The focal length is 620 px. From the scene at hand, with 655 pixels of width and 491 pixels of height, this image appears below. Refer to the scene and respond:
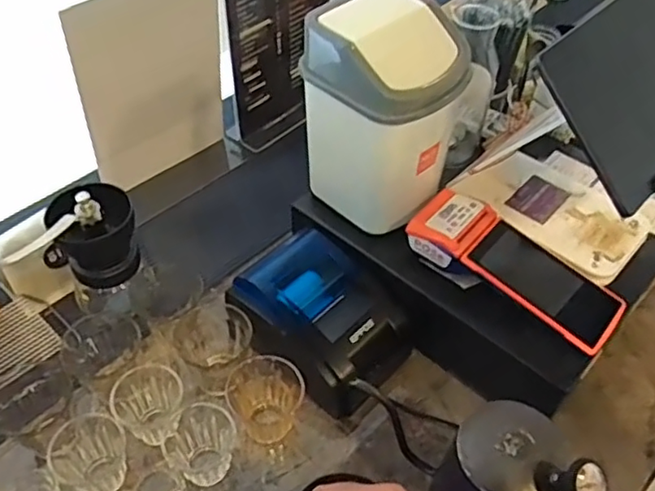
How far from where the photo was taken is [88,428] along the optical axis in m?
0.619

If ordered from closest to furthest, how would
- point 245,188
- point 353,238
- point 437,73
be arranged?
point 437,73, point 353,238, point 245,188

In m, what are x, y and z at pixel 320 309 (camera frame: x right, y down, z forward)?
(-0.008, 0.071, 0.689)

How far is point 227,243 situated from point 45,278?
0.230m

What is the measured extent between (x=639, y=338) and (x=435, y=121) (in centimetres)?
35.9

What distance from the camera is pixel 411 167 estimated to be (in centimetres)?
63.4

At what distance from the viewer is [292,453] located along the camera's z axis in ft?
2.074

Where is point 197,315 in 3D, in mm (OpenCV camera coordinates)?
(-145, 78, 692)

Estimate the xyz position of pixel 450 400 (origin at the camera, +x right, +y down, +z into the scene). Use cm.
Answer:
(13.4, 16.9, 68.2)

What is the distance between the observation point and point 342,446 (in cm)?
64.9

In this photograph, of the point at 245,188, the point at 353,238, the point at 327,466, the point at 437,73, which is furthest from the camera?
the point at 245,188

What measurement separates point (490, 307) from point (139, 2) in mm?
500

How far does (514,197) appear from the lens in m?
0.714

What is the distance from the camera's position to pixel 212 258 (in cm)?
83.4

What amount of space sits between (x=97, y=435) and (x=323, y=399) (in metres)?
0.229

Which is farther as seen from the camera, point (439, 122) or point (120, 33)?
point (120, 33)

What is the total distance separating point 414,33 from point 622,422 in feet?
1.518

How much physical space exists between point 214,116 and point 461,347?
503mm

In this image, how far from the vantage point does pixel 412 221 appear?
65.3 cm

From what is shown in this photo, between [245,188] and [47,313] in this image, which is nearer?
[47,313]

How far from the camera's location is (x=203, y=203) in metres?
0.850

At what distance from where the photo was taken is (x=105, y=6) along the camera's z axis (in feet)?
2.182
